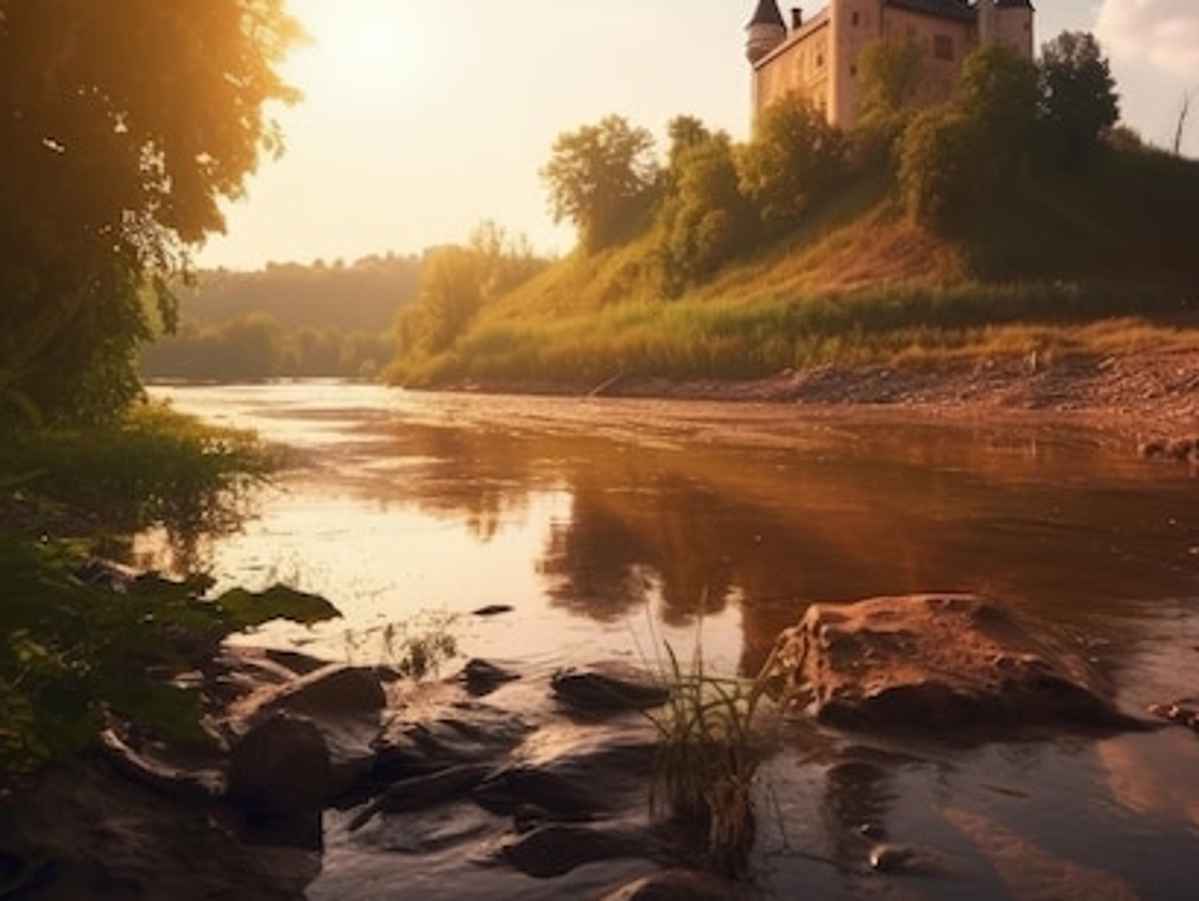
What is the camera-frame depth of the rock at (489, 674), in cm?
666.4
